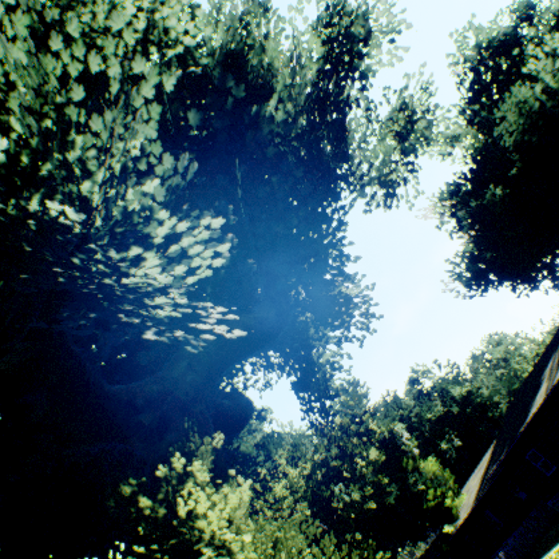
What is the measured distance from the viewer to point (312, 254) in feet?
75.0

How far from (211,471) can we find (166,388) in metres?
3.70

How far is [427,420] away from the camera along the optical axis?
52797mm

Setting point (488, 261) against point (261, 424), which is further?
point (261, 424)

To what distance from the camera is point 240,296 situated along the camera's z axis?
28.4m

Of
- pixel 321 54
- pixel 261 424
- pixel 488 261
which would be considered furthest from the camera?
pixel 261 424

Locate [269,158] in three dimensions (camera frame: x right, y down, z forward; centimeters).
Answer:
(-36, -525, 1905)

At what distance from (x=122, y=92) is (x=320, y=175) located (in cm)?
1251

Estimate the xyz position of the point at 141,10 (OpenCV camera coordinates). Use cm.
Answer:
(-651, -1285, 2183)

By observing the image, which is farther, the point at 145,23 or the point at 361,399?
the point at 361,399

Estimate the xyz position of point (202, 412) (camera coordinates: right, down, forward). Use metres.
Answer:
(-2.67, 4.72, 15.26)

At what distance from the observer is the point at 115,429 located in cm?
1477

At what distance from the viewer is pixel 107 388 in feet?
49.7

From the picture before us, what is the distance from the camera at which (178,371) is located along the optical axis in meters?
16.0

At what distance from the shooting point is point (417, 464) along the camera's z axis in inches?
1686

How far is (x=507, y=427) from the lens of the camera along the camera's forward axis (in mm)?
27508

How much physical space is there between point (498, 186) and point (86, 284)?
30.9 m

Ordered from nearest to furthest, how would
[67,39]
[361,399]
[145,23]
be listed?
[67,39]
[145,23]
[361,399]

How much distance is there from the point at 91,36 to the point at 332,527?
4447 centimetres

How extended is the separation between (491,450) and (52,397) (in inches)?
1484

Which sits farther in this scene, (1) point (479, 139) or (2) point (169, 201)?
(1) point (479, 139)

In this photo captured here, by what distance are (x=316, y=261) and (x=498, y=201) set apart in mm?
14971

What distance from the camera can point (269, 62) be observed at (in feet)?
77.4
